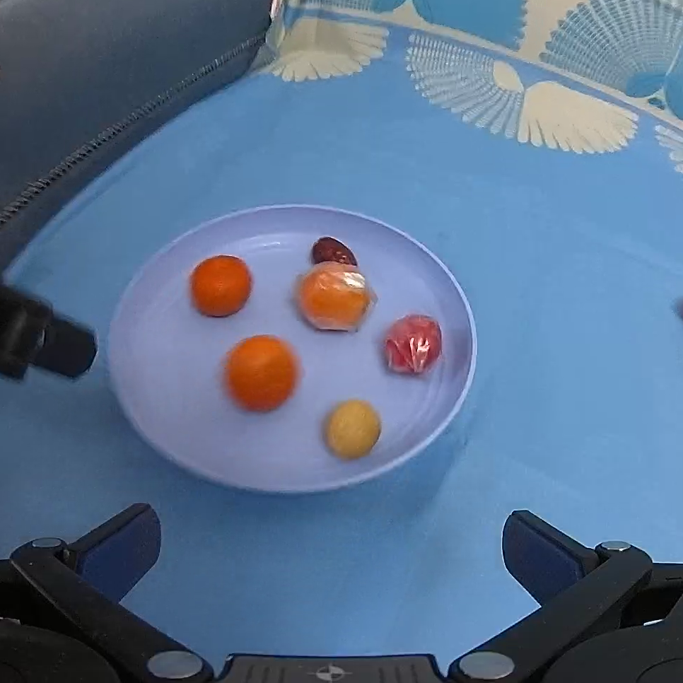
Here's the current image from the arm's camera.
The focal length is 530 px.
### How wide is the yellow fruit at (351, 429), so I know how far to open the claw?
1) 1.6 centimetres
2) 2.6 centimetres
2

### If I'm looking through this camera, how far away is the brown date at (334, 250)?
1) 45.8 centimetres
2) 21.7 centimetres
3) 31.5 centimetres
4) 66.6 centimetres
3

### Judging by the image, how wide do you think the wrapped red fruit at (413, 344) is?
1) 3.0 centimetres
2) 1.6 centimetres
1

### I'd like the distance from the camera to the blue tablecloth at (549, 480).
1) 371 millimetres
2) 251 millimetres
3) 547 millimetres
2

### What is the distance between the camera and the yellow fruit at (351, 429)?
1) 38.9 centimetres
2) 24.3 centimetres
2

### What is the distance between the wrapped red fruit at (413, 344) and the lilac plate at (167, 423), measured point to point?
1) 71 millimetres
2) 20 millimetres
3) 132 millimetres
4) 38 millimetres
3

